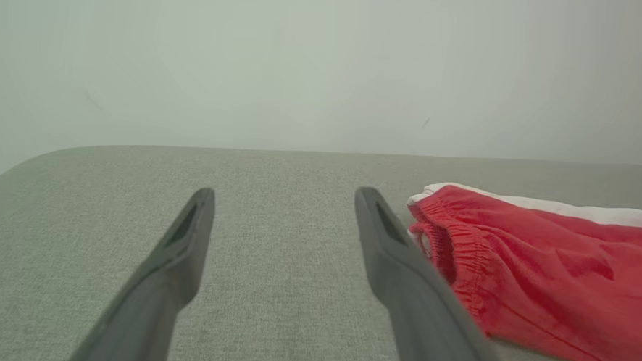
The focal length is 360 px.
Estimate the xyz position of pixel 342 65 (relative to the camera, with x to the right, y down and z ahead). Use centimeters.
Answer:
(3.5, -19.1, 59.6)

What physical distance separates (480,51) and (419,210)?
0.441 m

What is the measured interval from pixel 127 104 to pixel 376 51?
0.432 m

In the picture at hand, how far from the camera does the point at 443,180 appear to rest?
426mm

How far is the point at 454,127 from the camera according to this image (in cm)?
66.9

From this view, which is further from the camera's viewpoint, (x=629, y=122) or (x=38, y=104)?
(x=629, y=122)

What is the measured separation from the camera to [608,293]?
0.795ft

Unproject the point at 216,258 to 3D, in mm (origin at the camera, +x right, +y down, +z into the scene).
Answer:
(-82, 61, 268)

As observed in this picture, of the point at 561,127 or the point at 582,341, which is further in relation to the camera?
the point at 561,127

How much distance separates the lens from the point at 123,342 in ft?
0.188

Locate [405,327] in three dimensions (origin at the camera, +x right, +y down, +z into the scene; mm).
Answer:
(18, 31, 77)

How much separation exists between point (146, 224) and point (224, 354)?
151 millimetres

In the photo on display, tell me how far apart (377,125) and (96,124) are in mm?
504

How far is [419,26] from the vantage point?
583 mm

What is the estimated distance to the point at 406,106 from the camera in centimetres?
64.2

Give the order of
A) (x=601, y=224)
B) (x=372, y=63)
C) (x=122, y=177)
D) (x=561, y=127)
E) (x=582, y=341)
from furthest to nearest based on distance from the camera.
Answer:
1. (x=561, y=127)
2. (x=372, y=63)
3. (x=122, y=177)
4. (x=601, y=224)
5. (x=582, y=341)

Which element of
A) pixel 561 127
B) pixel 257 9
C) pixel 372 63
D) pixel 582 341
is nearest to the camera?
pixel 582 341

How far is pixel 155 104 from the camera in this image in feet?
1.917

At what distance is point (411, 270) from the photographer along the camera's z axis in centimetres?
8.1

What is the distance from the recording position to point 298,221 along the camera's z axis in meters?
0.320

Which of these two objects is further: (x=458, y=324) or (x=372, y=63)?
(x=372, y=63)

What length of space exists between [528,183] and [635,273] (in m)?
0.190

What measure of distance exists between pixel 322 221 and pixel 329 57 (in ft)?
1.172
